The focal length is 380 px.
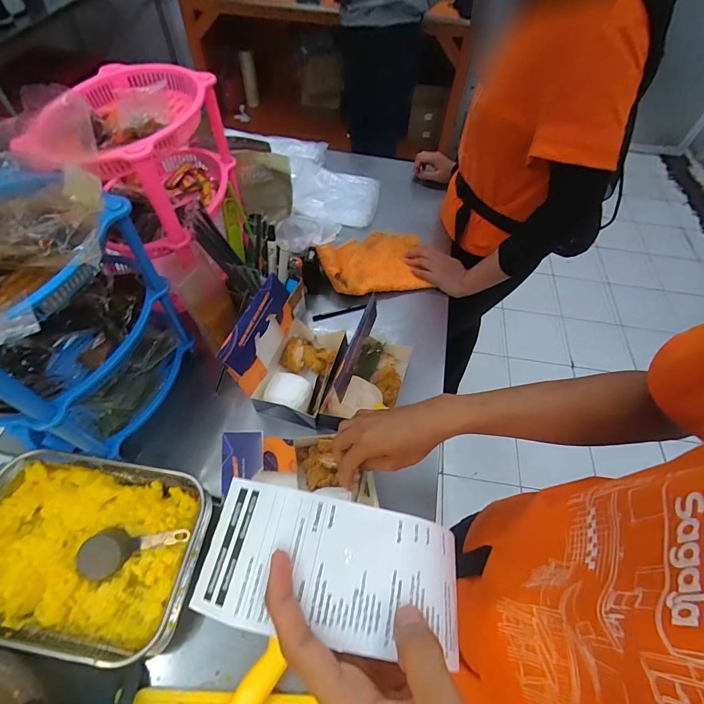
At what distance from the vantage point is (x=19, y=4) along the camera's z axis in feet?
4.504

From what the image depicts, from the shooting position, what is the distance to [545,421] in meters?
0.418

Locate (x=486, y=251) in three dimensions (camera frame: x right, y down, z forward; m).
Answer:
(0.304, -0.227, 0.852)

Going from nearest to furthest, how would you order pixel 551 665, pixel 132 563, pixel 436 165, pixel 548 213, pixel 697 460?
pixel 697 460
pixel 551 665
pixel 132 563
pixel 548 213
pixel 436 165

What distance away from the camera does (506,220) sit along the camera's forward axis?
78.0 cm

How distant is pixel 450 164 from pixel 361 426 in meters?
0.833

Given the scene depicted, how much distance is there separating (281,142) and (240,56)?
142.7cm

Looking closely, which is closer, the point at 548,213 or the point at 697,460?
the point at 697,460

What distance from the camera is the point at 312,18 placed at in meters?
1.526

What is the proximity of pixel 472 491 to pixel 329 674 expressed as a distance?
135.0 centimetres

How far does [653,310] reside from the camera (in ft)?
6.166

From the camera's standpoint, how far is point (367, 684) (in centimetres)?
19.8

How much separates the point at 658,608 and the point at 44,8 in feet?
9.300

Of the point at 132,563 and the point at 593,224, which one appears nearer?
the point at 132,563

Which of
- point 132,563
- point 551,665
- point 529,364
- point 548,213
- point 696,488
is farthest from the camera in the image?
point 529,364

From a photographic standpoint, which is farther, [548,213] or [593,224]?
[593,224]

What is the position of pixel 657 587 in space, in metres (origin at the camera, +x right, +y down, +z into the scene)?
(0.178, 0.137, 0.220)

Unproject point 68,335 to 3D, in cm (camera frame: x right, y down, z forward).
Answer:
(-39.8, -2.4, 53.1)

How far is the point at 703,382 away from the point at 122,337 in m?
0.649

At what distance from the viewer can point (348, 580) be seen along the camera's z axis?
230 mm

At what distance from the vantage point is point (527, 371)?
1.786 metres

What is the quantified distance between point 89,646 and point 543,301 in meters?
1.995

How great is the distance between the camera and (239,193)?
0.765 m
